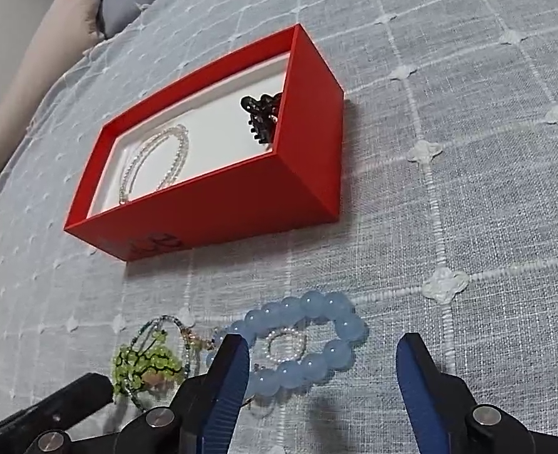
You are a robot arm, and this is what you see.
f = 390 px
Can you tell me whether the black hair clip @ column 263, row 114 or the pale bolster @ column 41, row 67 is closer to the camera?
The black hair clip.
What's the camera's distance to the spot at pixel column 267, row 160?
0.15 meters.
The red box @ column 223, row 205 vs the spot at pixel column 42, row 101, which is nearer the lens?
The red box @ column 223, row 205.
